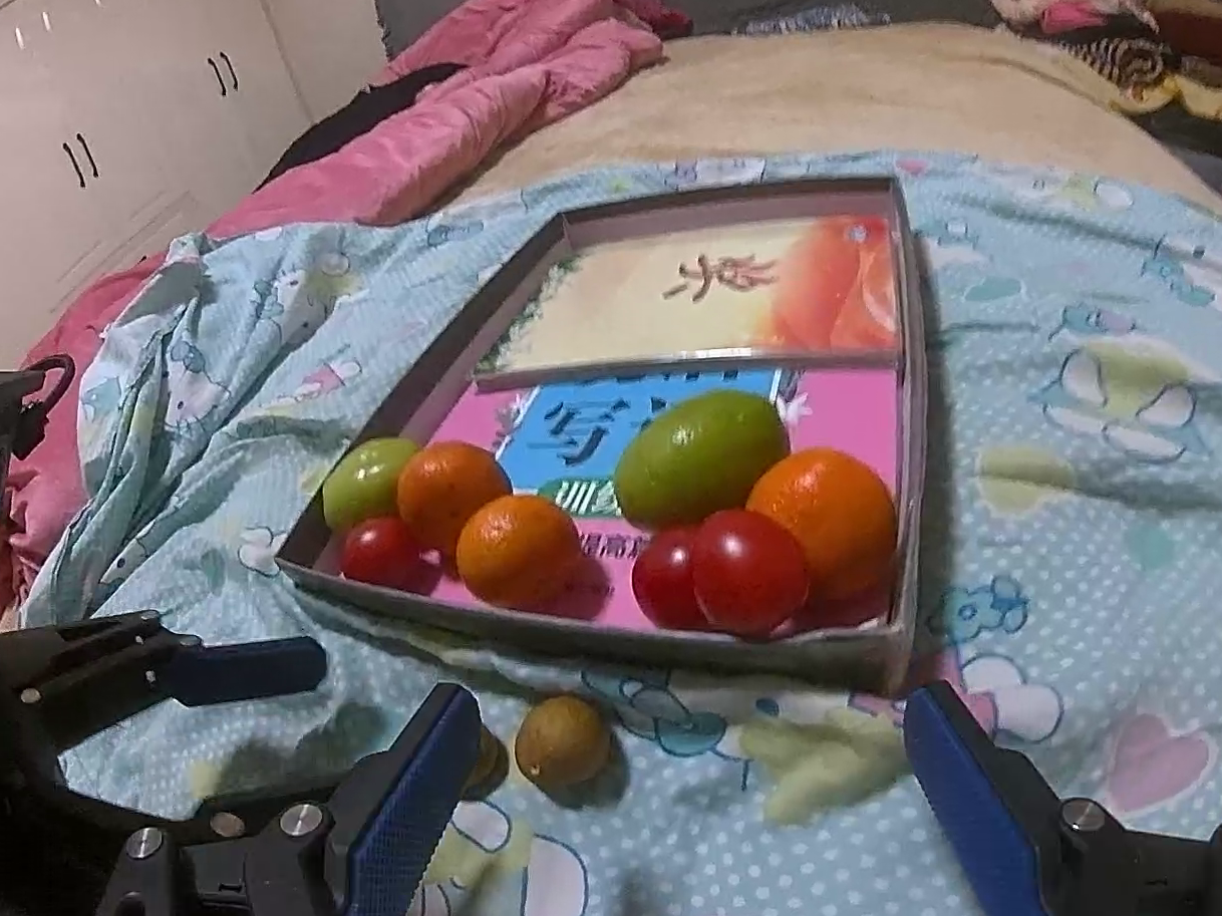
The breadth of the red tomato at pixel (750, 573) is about 2.5 cm.
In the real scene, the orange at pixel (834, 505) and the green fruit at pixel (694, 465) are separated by 4.2 cm, point to point.
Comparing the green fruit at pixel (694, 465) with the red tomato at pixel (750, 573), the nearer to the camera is the red tomato.
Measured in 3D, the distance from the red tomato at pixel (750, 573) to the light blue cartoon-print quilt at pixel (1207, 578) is 15.5 cm.
